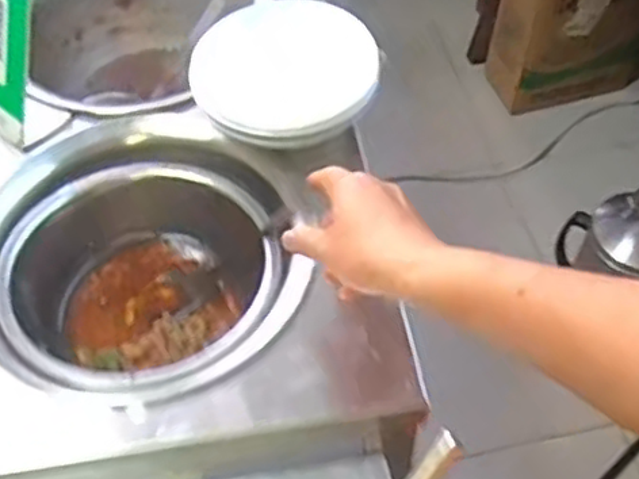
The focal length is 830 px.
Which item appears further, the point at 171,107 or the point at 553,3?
the point at 553,3

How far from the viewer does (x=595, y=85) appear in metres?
1.74

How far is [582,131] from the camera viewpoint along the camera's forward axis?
1.74 metres

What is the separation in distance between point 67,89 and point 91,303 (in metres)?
0.32

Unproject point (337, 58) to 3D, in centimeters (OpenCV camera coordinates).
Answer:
(1.5, -14.7, 67.0)

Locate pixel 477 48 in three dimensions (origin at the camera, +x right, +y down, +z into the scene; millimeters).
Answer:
(347, -422, 1812)

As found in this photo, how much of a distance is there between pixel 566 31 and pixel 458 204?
15.65 inches

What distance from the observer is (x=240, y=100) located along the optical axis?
2.169ft

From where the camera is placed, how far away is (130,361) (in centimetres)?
63.5

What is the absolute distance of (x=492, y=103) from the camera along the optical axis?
1791 mm

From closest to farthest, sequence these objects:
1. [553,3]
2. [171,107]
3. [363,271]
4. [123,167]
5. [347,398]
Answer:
[363,271]
[347,398]
[123,167]
[171,107]
[553,3]

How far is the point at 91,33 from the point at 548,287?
684 millimetres

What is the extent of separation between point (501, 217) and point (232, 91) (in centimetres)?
101.4

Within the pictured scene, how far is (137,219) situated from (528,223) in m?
1.08

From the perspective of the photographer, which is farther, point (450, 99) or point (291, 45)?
point (450, 99)

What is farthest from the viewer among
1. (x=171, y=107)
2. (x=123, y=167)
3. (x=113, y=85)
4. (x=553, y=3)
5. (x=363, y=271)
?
(x=553, y=3)

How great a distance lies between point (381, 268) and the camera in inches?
18.61

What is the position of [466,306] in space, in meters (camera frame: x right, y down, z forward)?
(0.078, 0.036, 0.438)

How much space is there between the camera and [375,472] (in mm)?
589

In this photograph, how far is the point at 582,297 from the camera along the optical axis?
0.40 metres

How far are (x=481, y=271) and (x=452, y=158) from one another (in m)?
1.35

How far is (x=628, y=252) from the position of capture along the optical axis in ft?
3.87
